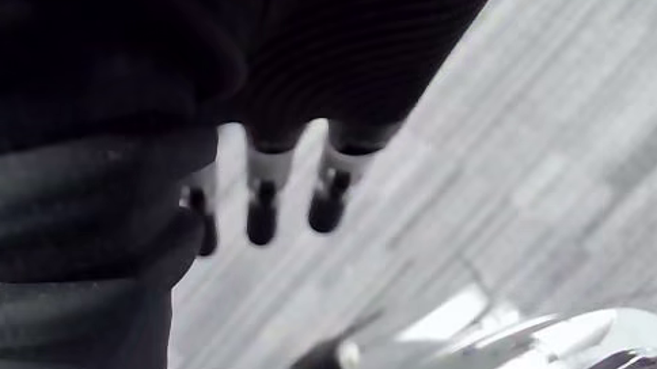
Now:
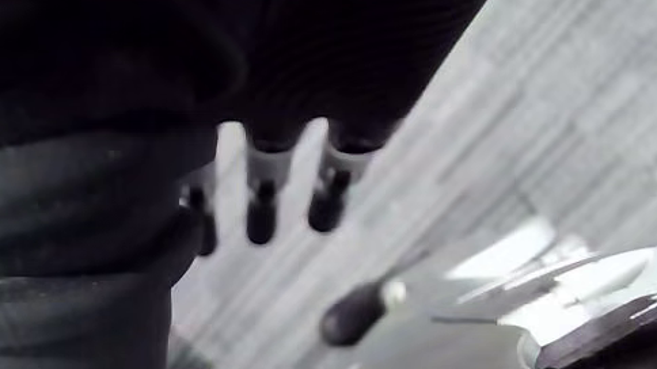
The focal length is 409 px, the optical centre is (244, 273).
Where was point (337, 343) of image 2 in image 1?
out of view
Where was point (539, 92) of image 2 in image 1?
[475, 171]
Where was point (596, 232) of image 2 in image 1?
[534, 297]
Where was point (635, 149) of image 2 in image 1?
[563, 222]
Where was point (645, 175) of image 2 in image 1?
[574, 245]
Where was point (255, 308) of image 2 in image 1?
[220, 365]
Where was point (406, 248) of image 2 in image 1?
[363, 309]
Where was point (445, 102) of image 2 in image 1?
[394, 176]
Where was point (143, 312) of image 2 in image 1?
on the gripper
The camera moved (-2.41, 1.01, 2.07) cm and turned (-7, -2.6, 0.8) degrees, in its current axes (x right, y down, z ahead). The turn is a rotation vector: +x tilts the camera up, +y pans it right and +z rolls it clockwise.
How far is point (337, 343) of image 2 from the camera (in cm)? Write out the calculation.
In image 1: out of view, so can't triangulate
Depth ≈ 58.2 cm
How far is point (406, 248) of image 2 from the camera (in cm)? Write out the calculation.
In image 1: (363, 309)
Lens distortion: small
With the camera's turn undone = (363, 309) rotated by (7, 2.6, -0.8) degrees = (383, 257)
Parallax in x = 383 − 406 = -23 px
Pixels from centre = 383 − 244 = 139 px
Depth = (focal length × move right − pixels from centre × move ahead) ÷ parallax = (409 × (-2.41) − 139 × 2.07) ÷ (-23) = (-985.69 − 287.73) ÷ (-23) = -1273.42 ÷ (-23) = 55.4 cm
